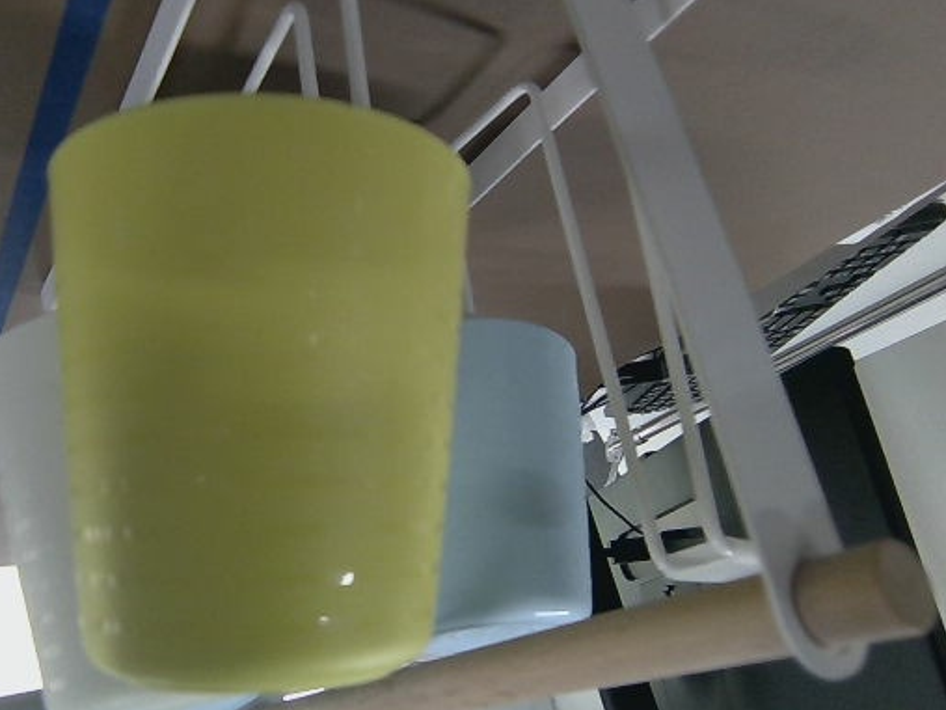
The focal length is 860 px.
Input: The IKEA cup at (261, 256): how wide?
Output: About 6.3 centimetres across.
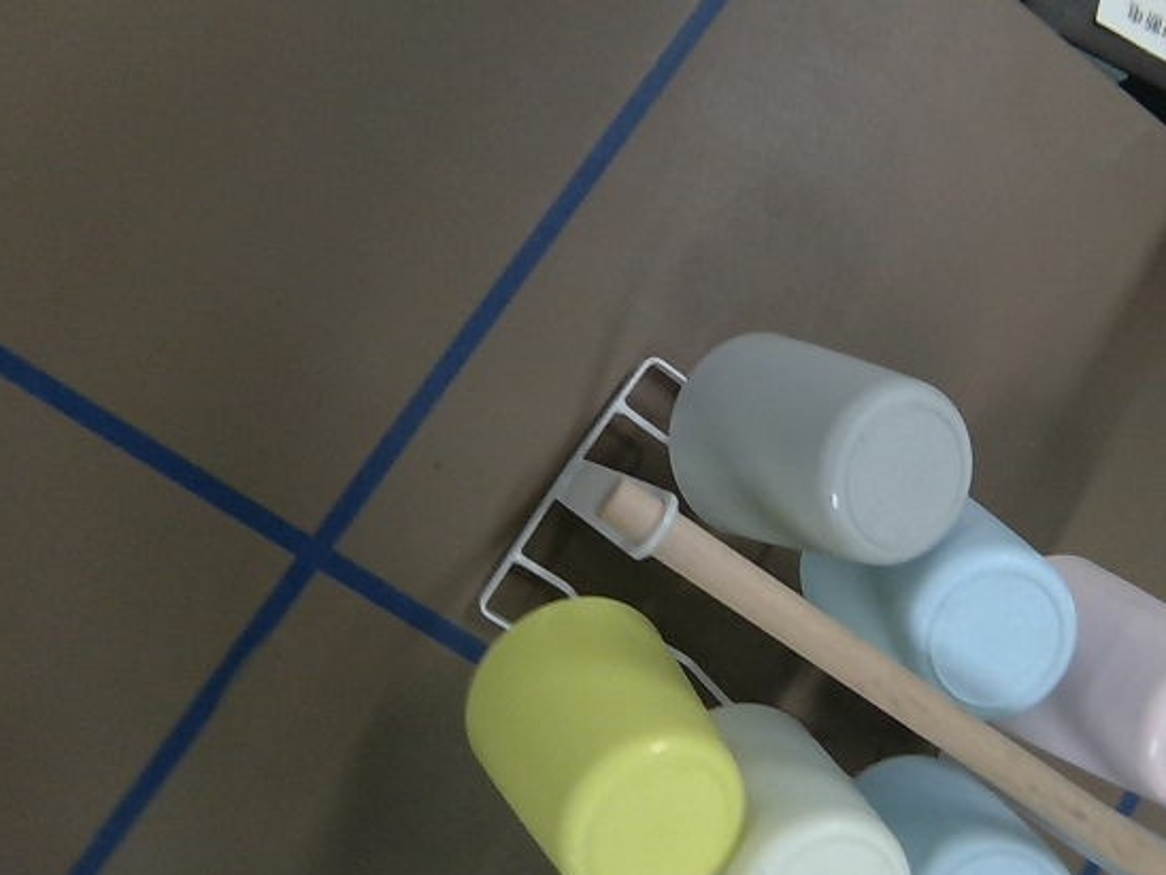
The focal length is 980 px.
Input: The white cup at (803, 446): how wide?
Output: About 6.2 centimetres across.
